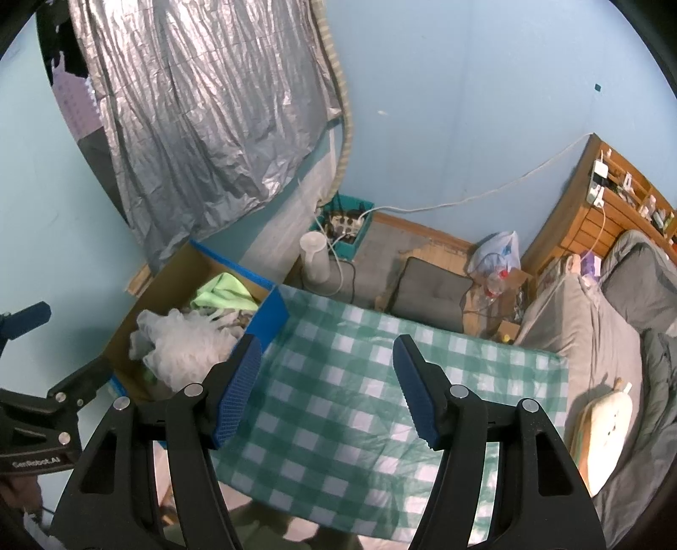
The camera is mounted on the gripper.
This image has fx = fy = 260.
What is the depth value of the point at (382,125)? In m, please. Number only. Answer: 1.02
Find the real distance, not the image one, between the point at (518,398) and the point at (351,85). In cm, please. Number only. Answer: 120
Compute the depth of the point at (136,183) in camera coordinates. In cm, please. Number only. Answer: 40
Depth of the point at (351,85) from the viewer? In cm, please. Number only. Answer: 91
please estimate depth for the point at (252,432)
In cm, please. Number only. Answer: 35
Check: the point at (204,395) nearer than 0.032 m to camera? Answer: No
